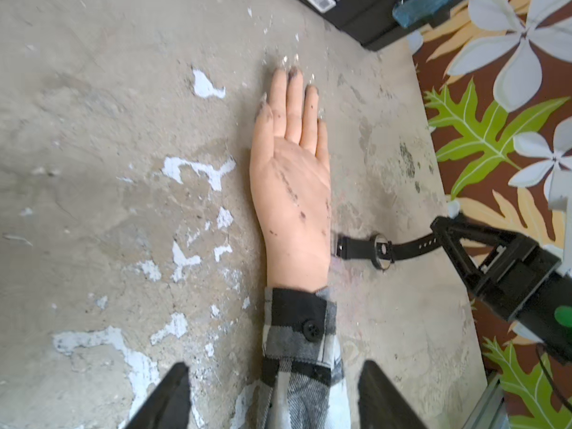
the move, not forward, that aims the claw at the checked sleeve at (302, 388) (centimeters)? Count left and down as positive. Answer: (-1.4, 9.1)
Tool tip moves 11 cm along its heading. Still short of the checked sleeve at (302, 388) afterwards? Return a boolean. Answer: False
